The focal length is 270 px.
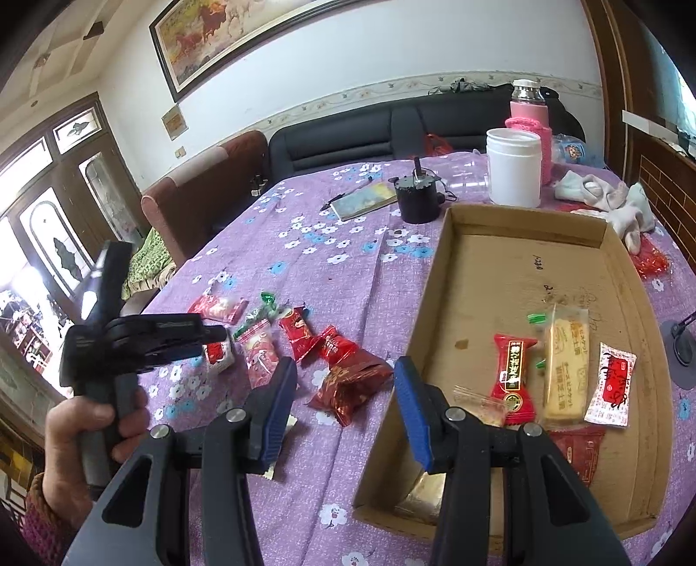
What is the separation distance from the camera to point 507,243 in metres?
0.259

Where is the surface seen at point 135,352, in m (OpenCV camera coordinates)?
(-0.149, 0.043, 0.143)

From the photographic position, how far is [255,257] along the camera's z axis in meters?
0.408

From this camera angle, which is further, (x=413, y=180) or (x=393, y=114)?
(x=393, y=114)

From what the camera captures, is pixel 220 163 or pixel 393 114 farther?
pixel 220 163

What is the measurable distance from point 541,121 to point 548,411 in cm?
41.9

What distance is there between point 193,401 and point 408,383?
243 mm

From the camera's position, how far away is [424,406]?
8.1cm

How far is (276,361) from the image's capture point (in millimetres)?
227

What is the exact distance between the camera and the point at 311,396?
0.684 feet

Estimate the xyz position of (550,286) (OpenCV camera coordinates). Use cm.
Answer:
(19.5, -0.6, 20.0)

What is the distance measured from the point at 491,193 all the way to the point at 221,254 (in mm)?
470

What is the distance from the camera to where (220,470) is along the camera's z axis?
53 millimetres

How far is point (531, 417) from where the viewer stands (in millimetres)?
130

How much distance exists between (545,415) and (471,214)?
225mm

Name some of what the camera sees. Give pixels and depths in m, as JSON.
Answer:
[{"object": "cardboard box", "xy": [440, 279], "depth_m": 0.234}]

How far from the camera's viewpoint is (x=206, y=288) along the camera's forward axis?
387mm

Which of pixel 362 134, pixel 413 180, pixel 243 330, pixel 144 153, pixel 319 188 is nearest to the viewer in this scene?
pixel 243 330
